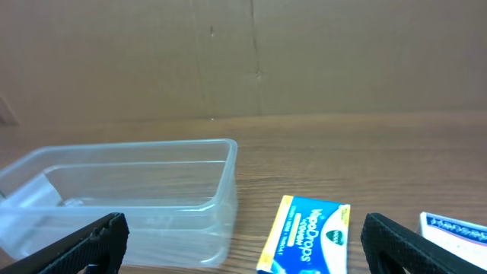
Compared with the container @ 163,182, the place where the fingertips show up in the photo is lower.
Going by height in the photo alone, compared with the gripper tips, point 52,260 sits lower.
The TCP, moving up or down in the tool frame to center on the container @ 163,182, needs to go 155 mm down.
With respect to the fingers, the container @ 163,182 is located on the left.
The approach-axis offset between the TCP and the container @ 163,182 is 249 mm.
